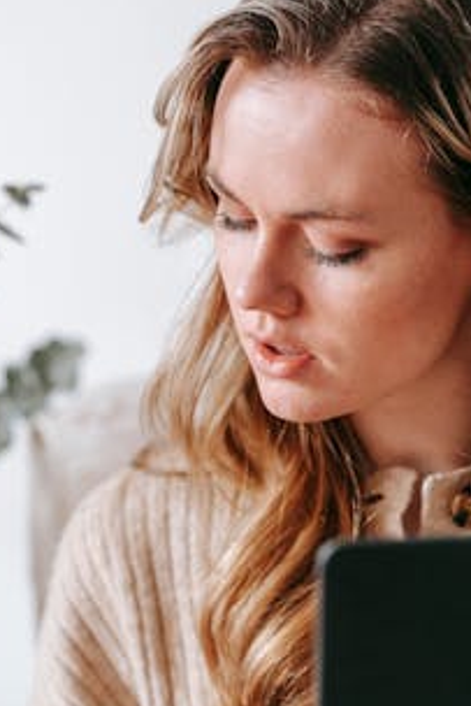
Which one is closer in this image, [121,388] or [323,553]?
[323,553]

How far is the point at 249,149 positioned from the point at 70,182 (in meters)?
0.55

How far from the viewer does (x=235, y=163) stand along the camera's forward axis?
1398mm

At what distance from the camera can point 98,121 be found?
1930mm

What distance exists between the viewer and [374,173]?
1395 mm

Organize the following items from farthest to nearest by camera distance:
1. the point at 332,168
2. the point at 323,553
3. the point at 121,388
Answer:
the point at 121,388 > the point at 332,168 > the point at 323,553

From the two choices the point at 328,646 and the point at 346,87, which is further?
the point at 346,87

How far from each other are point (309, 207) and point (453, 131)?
0.11m

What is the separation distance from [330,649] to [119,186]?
105cm

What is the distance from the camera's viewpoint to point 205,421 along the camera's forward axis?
1538mm

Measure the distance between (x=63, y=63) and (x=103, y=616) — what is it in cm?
57

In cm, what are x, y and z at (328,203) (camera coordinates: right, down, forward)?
(6, -9, 138)

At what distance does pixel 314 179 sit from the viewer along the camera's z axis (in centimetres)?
138

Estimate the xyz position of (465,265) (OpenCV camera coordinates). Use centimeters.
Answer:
(15, -5, 145)

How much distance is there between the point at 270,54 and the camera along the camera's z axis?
4.68 ft

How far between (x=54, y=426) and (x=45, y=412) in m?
0.06

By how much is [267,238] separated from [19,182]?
575 millimetres

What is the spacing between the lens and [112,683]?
154 cm

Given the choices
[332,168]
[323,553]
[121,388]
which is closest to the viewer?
[323,553]

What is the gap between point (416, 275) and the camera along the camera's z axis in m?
1.42

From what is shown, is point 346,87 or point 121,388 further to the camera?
point 121,388

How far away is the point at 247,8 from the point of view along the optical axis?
4.72 ft

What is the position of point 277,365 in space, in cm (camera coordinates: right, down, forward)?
(3, 1, 140)
